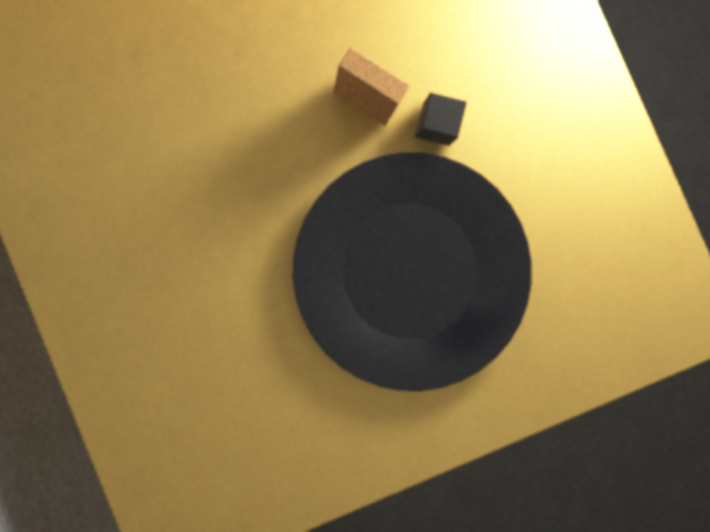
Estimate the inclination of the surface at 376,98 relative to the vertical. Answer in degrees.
1°

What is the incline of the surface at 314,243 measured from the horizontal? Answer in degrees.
15°

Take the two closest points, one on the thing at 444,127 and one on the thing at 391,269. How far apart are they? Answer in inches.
0.6 in

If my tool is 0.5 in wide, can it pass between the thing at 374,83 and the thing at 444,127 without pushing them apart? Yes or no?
Yes

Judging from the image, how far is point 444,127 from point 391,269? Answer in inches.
5.7 in

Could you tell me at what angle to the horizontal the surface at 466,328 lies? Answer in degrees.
19°

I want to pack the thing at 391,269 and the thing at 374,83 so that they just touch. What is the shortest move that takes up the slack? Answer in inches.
1.2 in

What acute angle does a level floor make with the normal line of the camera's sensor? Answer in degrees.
84°

